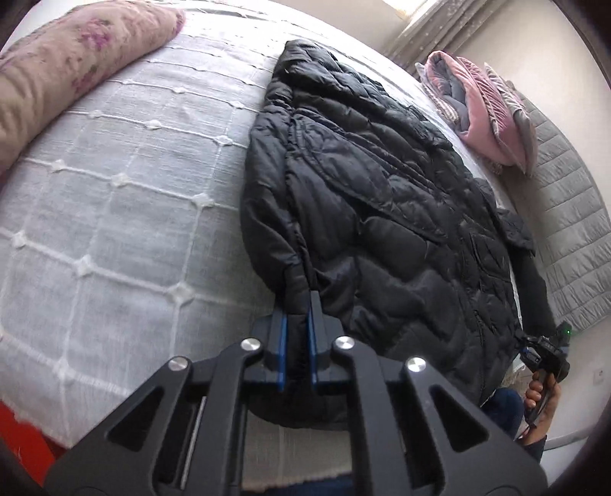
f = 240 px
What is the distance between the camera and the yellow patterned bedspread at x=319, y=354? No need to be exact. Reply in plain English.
I don't see the yellow patterned bedspread anywhere in the frame.

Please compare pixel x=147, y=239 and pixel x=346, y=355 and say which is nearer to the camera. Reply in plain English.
Pixel x=346, y=355 is in front.

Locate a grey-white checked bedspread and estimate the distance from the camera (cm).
x=115, y=198, 14cm

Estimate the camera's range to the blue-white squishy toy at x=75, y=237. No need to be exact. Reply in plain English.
I don't see any blue-white squishy toy in this image.

